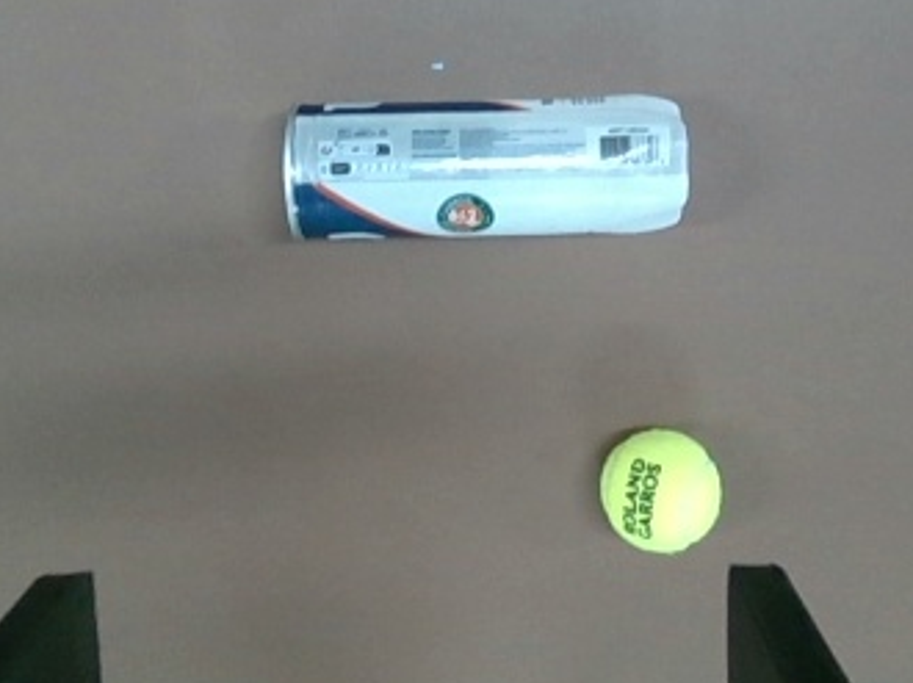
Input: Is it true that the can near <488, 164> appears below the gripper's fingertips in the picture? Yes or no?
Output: no
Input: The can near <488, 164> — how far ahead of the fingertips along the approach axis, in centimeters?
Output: 39.5 centimeters
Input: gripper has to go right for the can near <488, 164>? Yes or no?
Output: yes
